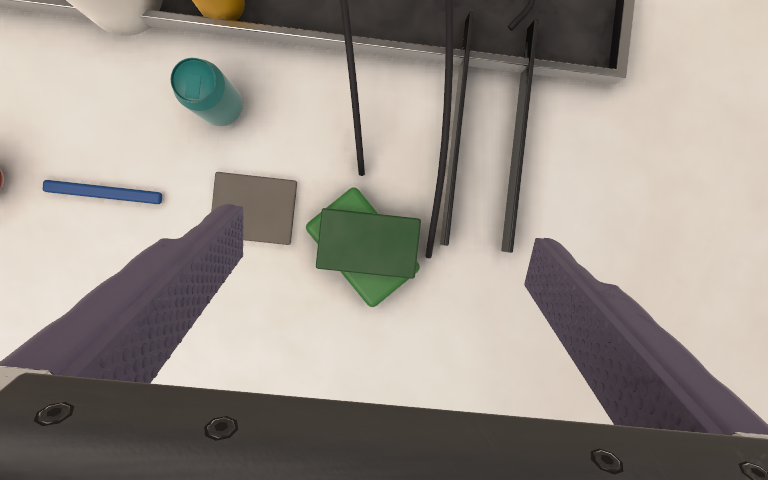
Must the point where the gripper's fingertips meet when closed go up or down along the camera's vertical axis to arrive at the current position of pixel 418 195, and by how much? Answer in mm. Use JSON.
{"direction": "up", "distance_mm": 59}

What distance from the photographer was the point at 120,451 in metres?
0.063

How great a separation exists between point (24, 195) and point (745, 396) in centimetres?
94.0

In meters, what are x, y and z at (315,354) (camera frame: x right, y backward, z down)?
(-0.085, -0.576, 0.143)

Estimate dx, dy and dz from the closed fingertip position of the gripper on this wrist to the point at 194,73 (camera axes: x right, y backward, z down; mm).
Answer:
(-194, -262, -172)

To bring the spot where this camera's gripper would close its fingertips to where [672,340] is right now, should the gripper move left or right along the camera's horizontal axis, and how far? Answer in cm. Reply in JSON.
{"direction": "right", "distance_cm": 8.0}

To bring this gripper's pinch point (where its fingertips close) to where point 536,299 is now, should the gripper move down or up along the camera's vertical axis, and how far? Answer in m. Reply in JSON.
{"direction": "down", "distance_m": 0.022}

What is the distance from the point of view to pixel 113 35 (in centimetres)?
56.0

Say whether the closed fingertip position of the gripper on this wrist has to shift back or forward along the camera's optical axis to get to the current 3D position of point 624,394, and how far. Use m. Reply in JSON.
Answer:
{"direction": "back", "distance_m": 0.080}

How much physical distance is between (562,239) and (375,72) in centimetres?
31.5

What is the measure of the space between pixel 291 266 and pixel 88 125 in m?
0.298

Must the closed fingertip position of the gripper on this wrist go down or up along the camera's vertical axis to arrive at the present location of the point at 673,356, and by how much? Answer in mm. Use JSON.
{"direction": "down", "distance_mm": 28}

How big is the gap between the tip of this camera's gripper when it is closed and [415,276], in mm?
377

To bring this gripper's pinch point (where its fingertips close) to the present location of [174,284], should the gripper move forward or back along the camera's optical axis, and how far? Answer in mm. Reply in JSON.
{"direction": "back", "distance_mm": 73}

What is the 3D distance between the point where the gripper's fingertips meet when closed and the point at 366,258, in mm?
336

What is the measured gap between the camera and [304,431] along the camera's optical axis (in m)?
0.070

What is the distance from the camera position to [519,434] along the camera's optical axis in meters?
0.074

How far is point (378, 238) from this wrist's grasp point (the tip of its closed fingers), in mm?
336

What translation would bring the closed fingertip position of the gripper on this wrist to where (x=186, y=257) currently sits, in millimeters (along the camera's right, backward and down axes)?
(-65, 62, 3)

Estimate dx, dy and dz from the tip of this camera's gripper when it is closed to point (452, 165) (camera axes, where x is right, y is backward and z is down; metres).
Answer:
(0.079, -0.342, -0.092)
